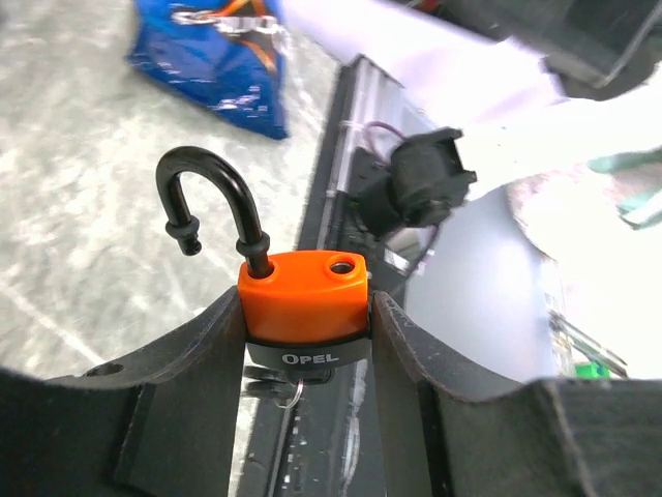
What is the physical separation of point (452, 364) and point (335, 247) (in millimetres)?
380

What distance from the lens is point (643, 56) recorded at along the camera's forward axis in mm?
209

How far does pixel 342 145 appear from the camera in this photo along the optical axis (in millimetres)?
535

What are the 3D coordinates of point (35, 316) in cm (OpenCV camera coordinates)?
(-20.1, 4.5, 27.4)

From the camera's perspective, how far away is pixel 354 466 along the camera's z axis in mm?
382

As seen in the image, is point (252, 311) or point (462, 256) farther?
point (462, 256)

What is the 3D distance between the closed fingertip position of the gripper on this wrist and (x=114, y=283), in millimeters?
228

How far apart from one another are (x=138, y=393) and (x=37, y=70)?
378mm

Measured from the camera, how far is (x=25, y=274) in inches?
10.91

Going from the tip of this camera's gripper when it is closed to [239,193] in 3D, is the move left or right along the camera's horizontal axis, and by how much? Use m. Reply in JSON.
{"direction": "left", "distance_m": 0.019}

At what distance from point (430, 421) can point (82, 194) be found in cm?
33.8

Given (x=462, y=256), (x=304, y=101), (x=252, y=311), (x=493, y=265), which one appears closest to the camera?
(x=252, y=311)

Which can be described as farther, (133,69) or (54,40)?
(133,69)

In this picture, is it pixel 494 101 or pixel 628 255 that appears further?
pixel 628 255

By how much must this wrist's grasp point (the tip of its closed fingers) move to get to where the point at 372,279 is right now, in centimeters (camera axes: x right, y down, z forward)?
(5.7, 1.5, 32.8)

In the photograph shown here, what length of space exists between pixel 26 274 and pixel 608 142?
490 millimetres

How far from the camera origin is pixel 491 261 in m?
0.68

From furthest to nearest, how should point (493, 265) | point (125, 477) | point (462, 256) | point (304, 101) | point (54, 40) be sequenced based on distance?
1. point (493, 265)
2. point (462, 256)
3. point (304, 101)
4. point (54, 40)
5. point (125, 477)

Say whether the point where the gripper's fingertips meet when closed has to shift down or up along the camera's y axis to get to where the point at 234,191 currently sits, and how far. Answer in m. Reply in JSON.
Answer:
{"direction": "up", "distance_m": 0.034}

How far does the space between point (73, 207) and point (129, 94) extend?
12.7 centimetres

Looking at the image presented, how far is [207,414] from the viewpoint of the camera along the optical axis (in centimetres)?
9.4

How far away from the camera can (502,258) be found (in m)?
0.70

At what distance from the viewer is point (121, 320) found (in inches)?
12.02

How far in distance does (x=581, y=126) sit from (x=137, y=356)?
1.365ft

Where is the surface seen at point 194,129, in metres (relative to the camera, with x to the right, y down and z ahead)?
(-0.134, -0.121, 0.402)

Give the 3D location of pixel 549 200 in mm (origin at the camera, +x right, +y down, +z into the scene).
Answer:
(402, -93, 734)

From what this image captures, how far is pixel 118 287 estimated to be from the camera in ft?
1.02
